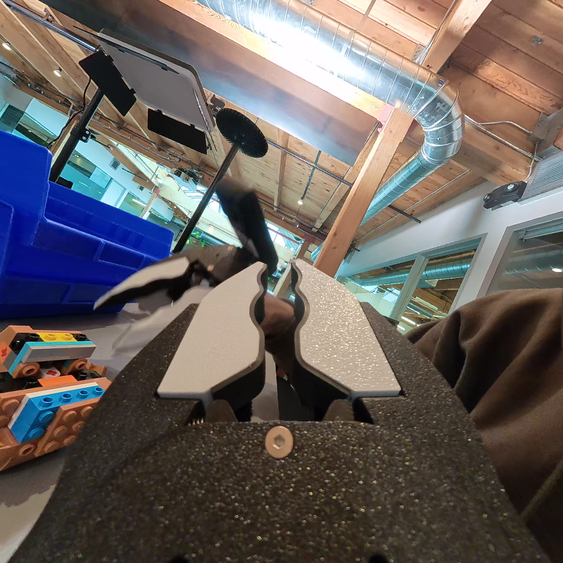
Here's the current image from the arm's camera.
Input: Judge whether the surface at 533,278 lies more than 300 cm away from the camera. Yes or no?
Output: No.
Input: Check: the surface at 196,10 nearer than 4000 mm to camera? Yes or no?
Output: Yes.
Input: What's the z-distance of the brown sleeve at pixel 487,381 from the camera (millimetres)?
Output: ~259 mm.
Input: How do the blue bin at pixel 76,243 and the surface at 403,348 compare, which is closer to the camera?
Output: The surface at 403,348.
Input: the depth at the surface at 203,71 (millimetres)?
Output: ~2315 mm.
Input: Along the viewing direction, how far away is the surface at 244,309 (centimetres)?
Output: ~9.2 cm.
